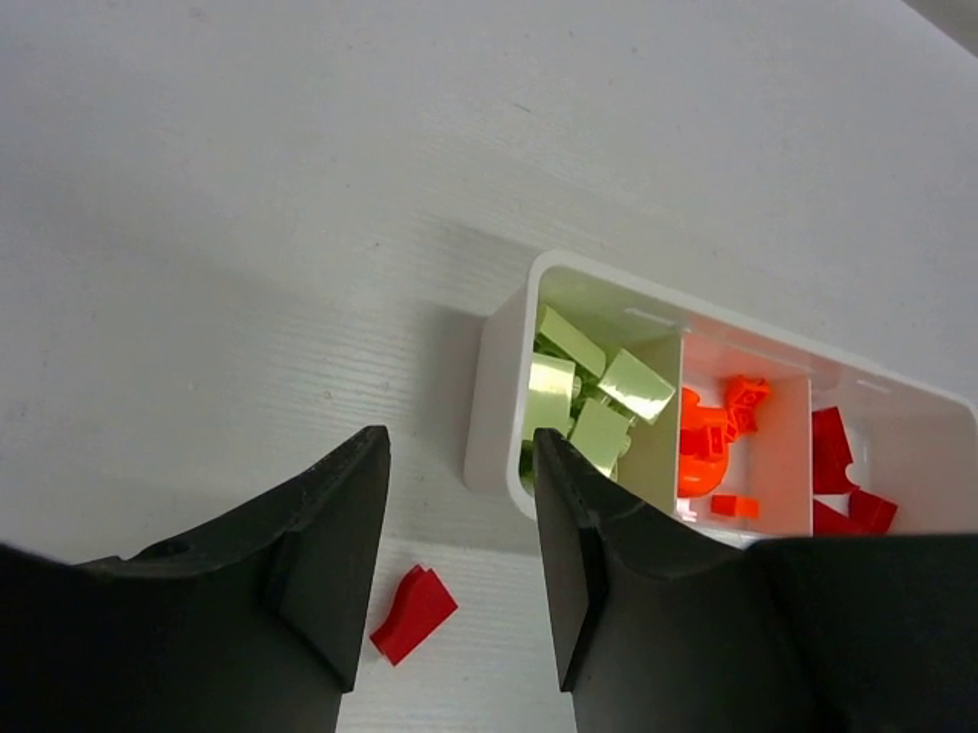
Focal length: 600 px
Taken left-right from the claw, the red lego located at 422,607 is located 20 mm to the left.
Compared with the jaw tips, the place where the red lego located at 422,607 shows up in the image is lower.
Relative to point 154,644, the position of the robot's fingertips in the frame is higher.
